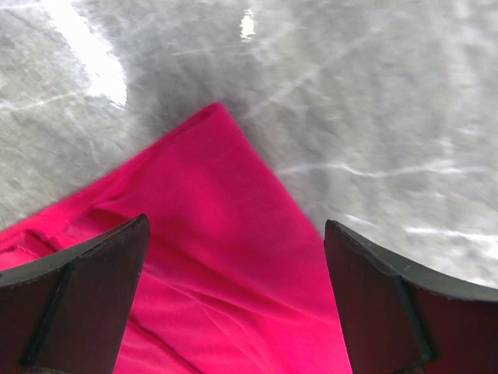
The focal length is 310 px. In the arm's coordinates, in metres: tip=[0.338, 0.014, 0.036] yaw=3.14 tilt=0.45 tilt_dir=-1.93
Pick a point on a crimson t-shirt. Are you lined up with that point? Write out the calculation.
Crimson t-shirt: at (226, 257)
Spot straight below the gripper: (231, 206)
Offset right in the image ≈ -0.004 m
Offset up in the image ≈ -0.034 m
Image right, in the arm's axes = (cos(yaw), sin(yaw)) = (cos(3.14), sin(3.14)) = (-1.000, 0.002)
Image up, in the arm's axes = (-sin(yaw), cos(yaw)) = (-0.002, -1.000)
Move = offset right · image right + offset up · image up = -0.004 · (-1.000, 0.002) + (-0.034) · (-0.002, -1.000) = (0.004, 0.034) m
Goal = tip + move = (0.338, 0.014) + (0.004, 0.034) = (0.342, 0.048) m
Distance to move = √(0.004² + 0.034²) = 0.034 m
Lined up (within 0.02 m)? 0.034 ≥ 0.02, so no
